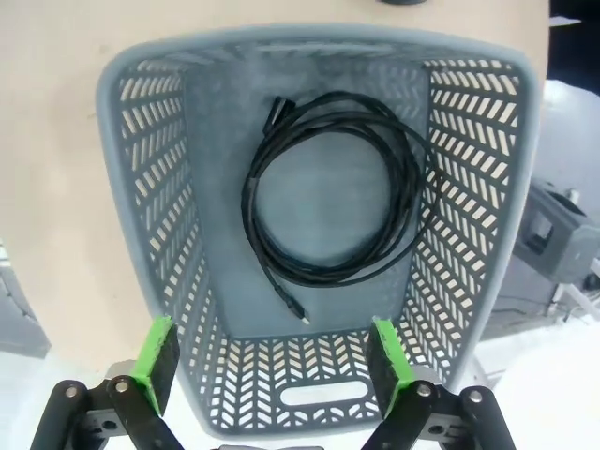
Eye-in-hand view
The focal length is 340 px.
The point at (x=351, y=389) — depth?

Around 12.0 in.

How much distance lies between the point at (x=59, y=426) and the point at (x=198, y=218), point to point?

Around 9.0 in, point to point.

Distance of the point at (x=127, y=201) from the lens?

The point at (x=127, y=201) sits about 6.1 in away.

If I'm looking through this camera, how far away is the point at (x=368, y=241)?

Around 12.5 in.

